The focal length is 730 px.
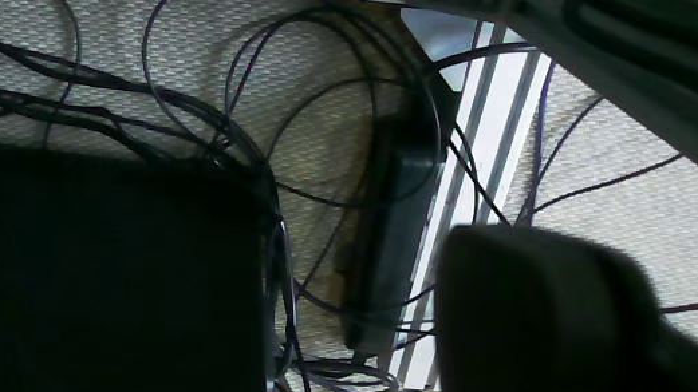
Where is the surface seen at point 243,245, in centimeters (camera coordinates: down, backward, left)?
(3.5, -51.6, 7.6)

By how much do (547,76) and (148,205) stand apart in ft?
1.078

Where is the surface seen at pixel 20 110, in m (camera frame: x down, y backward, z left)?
(-0.074, -0.593, 0.275)

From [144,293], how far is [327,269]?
0.254 meters

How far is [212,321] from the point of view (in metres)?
0.422

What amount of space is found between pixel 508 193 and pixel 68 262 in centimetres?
38.0

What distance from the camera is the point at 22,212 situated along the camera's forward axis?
49.5cm

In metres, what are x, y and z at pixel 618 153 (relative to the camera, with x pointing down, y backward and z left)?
(-0.031, -0.670, -0.220)

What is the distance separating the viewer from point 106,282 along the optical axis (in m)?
0.435

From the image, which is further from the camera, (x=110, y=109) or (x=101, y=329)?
(x=110, y=109)

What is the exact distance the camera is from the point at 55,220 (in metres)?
0.492

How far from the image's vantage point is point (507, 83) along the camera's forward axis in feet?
1.996

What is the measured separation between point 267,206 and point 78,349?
268mm

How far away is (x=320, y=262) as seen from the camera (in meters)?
0.662

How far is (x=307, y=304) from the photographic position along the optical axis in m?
0.669

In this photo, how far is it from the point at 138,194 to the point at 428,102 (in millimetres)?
235

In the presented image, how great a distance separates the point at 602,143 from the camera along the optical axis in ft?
2.182

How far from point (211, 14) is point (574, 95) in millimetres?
298

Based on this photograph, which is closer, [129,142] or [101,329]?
[101,329]

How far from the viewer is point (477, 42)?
1.926ft
